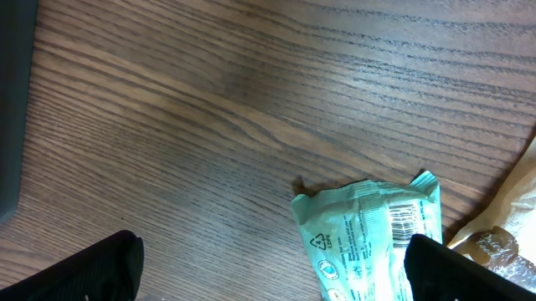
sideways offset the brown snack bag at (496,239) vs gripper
Right: 121 mm.
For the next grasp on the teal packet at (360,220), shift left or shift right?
Right.
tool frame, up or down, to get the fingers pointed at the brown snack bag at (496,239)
Down.
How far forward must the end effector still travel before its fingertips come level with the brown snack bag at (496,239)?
About 37 mm.
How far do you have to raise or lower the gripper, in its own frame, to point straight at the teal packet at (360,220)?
Down: 26 mm.
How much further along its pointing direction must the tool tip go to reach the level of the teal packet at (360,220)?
About 44 mm.
